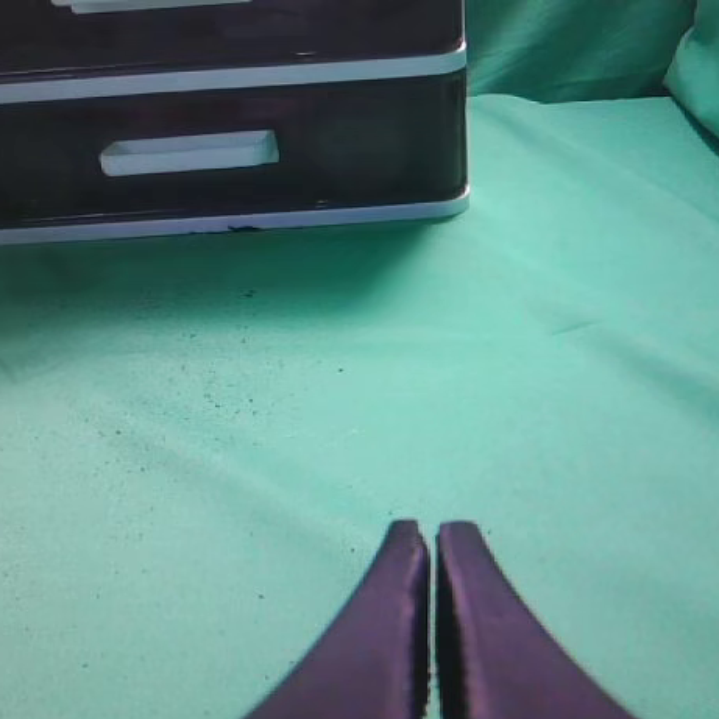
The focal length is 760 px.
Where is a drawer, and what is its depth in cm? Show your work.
Position in the image: (328, 147)
Edge pixels: (199, 92), (208, 214)
Size in the image = √((208 − 199)² + (214 − 92)²) = 122 px
Actual size ≈ 7.7 cm
Distance = focal length × actual size ÷ size in the image = 760 × 7.7 ÷ 122 = 48.0 cm
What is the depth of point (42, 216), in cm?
50.3
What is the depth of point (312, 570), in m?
0.28
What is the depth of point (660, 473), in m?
0.30
